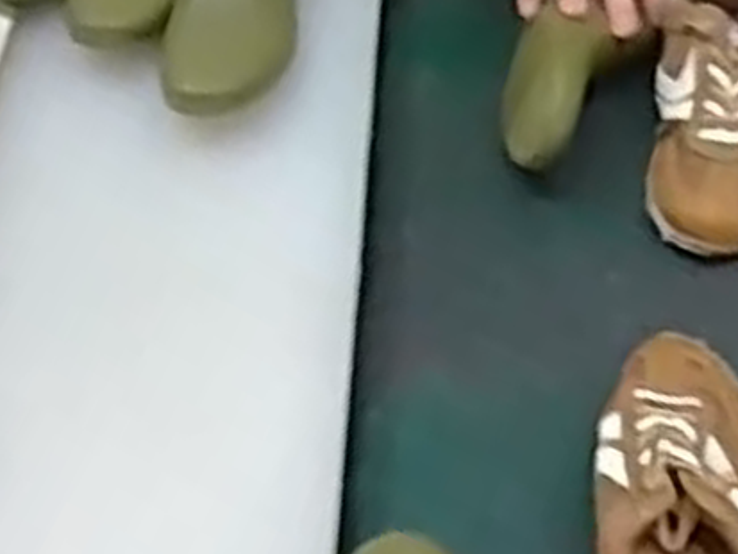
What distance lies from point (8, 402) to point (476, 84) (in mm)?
405

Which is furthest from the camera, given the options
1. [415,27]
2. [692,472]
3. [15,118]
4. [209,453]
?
[415,27]

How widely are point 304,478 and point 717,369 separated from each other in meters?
0.223

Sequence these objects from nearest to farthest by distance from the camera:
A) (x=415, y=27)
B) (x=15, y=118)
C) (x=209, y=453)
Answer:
(x=209, y=453), (x=15, y=118), (x=415, y=27)

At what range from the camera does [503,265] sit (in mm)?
827

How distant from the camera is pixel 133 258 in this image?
0.787 metres

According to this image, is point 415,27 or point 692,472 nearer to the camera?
point 692,472

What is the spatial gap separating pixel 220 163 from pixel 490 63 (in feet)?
0.760

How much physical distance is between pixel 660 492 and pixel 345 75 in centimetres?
38.2

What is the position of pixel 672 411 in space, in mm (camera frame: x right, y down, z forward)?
(152, 68, 700)

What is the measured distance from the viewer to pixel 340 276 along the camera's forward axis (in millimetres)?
809

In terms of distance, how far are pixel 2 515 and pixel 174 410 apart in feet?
0.346

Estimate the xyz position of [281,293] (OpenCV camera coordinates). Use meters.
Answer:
(-0.050, 0.010, 0.794)

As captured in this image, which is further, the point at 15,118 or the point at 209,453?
the point at 15,118

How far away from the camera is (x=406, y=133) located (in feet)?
3.031

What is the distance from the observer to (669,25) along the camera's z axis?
0.922 meters

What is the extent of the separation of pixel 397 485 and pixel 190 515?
109 mm

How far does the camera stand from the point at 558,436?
73.7 centimetres

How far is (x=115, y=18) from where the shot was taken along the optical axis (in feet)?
3.006

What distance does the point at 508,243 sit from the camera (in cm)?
84.3

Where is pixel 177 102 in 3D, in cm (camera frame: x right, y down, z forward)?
(-11.7, -10.6, 86.5)

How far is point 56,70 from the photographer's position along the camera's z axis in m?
0.871
